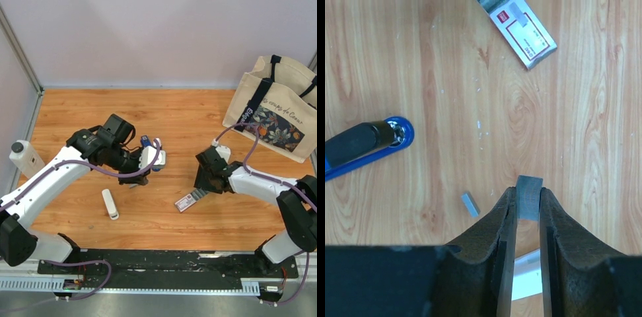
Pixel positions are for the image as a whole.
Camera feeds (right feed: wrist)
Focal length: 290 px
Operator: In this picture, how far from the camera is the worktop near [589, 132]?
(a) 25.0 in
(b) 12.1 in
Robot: (b) 12.1 in
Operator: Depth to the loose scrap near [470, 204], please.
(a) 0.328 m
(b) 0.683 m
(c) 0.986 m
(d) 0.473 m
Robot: (a) 0.328 m
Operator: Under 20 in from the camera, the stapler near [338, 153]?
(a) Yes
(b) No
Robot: (a) Yes
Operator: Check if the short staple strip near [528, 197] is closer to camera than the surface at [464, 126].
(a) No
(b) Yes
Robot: (b) Yes
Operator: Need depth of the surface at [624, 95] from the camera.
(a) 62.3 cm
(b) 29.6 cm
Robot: (b) 29.6 cm
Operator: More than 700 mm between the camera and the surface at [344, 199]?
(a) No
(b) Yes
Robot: (a) No
